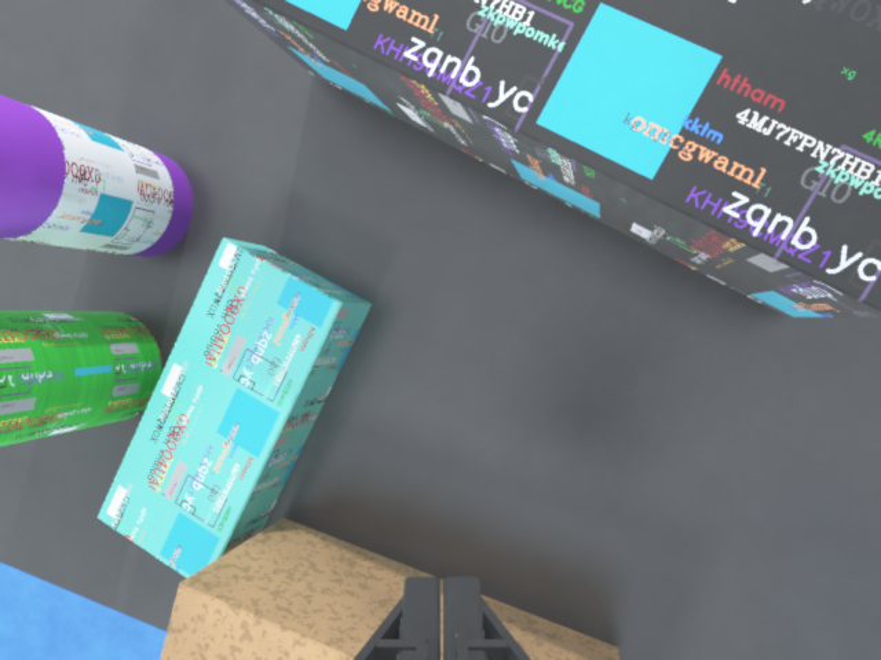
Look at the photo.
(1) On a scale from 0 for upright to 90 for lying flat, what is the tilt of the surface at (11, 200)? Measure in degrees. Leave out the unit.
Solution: 25
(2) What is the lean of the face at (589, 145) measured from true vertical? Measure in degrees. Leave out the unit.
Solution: 90
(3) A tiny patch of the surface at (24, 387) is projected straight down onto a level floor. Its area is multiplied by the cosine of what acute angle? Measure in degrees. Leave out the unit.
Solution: 90
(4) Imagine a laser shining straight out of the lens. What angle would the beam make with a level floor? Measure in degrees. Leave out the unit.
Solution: 77
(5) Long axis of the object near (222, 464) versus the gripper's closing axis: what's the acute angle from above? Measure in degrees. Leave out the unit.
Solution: 63
